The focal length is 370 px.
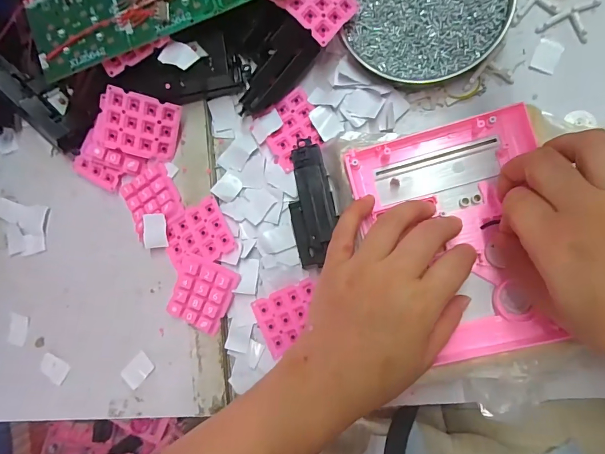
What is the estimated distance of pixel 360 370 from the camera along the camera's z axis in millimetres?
213

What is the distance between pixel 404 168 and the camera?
0.28 metres

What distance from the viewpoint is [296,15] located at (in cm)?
28.2

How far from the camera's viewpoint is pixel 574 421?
32.1cm

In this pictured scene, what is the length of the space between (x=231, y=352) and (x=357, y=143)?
208 mm

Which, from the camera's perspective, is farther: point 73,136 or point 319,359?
point 73,136

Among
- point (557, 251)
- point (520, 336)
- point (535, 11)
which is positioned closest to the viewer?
point (557, 251)

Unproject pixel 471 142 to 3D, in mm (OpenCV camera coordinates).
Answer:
(126, -63, 268)

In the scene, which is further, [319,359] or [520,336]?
[520,336]

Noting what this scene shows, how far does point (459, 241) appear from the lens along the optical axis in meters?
0.27

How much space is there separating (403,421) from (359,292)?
0.630 feet

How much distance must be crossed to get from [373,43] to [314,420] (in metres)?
0.28

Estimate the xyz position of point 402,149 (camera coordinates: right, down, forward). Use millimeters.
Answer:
(76, -59, 277)

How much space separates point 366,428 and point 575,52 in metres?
0.39

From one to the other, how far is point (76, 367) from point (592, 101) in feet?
1.64

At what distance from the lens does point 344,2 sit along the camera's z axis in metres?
0.29

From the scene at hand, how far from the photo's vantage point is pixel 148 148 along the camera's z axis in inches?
13.04

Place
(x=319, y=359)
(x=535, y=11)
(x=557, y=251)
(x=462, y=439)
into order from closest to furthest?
(x=557, y=251)
(x=319, y=359)
(x=535, y=11)
(x=462, y=439)

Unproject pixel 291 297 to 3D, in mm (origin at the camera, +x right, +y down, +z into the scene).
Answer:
(-9, 58, 310)

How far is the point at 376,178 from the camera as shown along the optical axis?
0.28 meters

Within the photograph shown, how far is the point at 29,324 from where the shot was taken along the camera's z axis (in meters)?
0.37

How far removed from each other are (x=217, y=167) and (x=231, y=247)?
76mm
